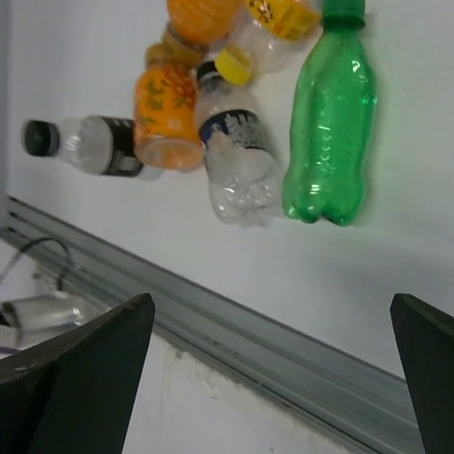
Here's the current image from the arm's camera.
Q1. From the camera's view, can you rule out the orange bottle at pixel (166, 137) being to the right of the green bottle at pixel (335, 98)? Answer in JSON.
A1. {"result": "yes"}

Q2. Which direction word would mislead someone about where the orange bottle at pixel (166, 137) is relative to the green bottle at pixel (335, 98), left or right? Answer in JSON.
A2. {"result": "right"}

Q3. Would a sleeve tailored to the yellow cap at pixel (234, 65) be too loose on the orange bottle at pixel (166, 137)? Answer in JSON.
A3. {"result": "no"}

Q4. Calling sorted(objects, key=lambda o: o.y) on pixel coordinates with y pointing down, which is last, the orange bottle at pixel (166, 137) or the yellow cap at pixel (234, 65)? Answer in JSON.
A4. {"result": "the orange bottle"}

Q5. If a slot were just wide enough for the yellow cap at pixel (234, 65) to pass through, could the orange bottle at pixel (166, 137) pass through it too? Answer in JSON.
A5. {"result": "no"}

